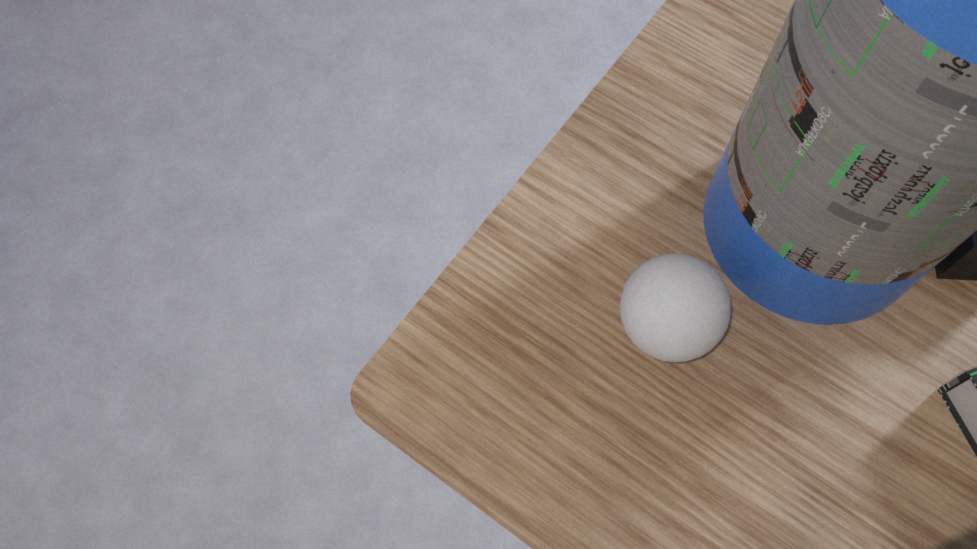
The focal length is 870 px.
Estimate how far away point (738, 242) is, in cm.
32.5
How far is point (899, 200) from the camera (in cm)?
25.1
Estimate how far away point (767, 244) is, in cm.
30.8
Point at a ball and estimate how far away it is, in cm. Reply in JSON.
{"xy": [675, 307], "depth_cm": 30.1}
